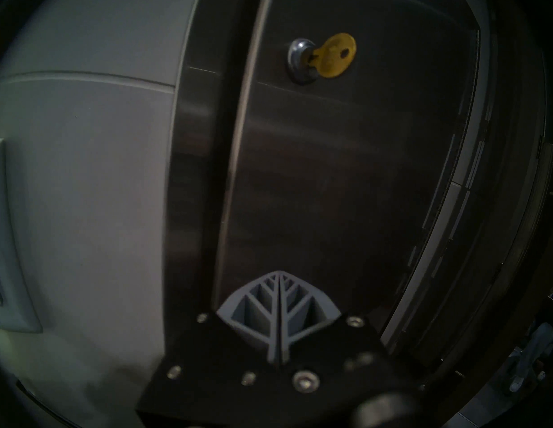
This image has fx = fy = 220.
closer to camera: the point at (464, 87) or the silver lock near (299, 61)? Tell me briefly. That would be the silver lock near (299, 61).
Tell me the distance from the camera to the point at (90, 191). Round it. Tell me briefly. Its depth is about 10 cm.
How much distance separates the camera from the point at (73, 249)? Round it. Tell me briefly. Around 10 cm.
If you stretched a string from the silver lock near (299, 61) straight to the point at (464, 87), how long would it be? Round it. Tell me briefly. Approximately 31 cm.
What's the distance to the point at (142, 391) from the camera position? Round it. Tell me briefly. 16 cm.
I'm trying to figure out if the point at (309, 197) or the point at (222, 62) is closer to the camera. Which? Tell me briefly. The point at (222, 62), I think.
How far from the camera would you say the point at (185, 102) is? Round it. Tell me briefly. I'd estimate 10 cm.
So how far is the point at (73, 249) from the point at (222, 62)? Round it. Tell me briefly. Roughly 13 cm.
